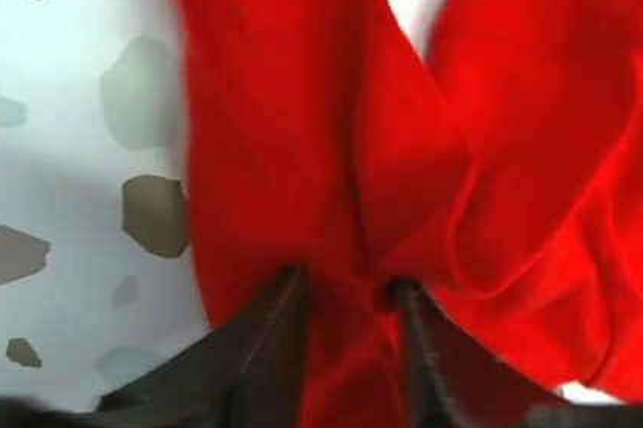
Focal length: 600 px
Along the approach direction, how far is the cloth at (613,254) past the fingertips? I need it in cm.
2.3 centimetres
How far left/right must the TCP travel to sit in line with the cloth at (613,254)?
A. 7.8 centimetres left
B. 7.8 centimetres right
B
